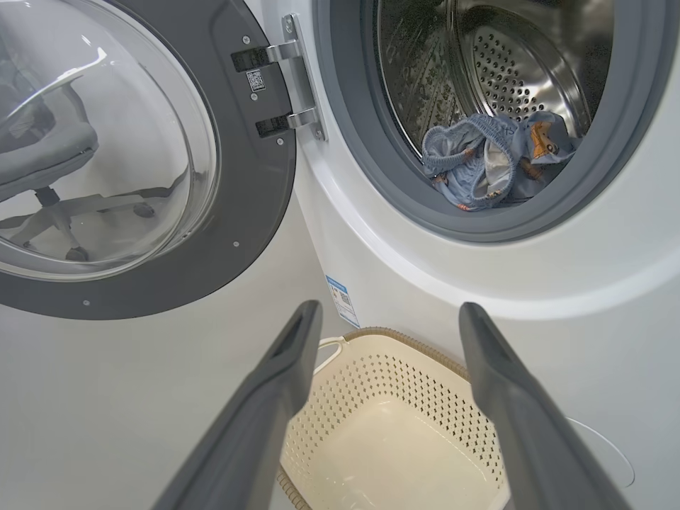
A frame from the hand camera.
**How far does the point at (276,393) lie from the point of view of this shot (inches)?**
Maybe 2.9 in.

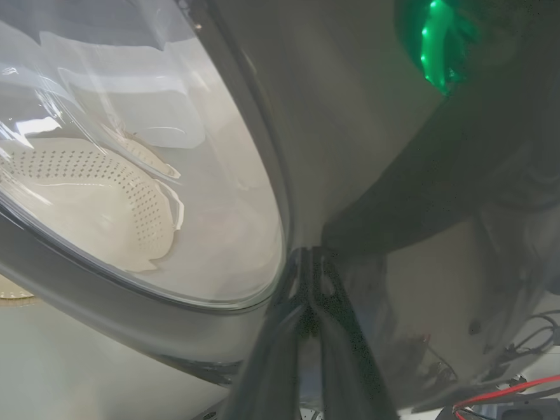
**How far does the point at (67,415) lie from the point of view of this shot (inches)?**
Maybe 19.3 in.

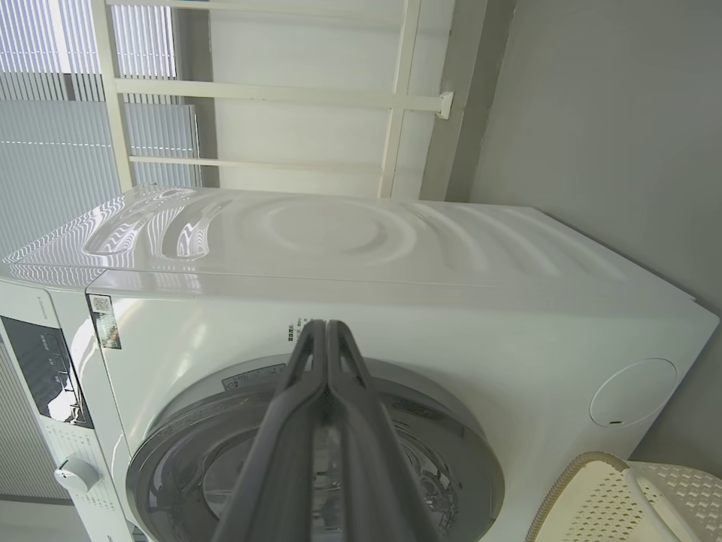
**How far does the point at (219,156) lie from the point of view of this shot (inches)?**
Maybe 48.1 in.

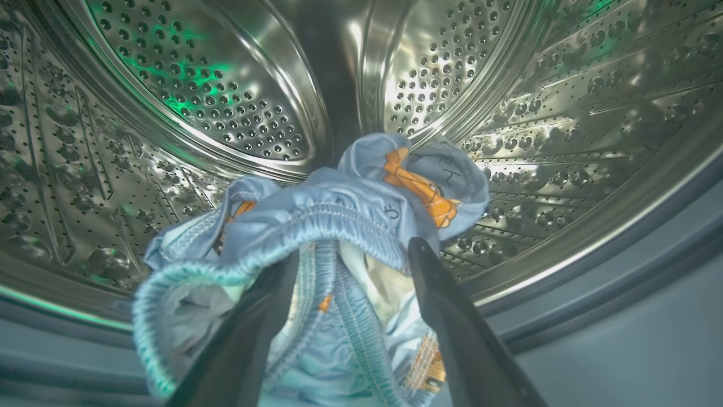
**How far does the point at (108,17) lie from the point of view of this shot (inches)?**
Maybe 10.1 in.

